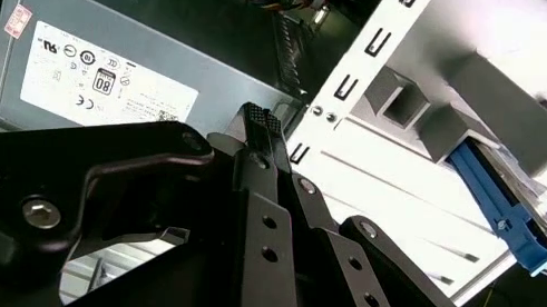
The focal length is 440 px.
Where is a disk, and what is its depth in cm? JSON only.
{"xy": [501, 211], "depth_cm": 28.6}
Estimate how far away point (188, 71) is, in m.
0.202
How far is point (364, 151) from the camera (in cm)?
40.5
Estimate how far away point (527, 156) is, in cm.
24.8
